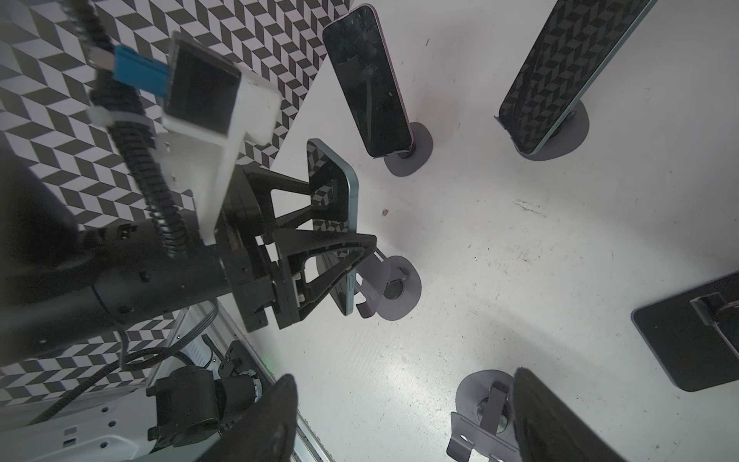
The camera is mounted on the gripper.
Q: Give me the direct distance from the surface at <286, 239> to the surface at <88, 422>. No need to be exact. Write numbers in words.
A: Thirty-six centimetres.
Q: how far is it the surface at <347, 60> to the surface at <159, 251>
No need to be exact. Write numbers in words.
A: Twenty-seven centimetres.
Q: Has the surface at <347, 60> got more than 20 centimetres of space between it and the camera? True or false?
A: True.
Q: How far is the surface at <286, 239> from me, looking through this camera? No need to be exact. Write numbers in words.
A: Sixteen centimetres.
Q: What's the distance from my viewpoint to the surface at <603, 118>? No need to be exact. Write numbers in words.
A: Thirty centimetres.
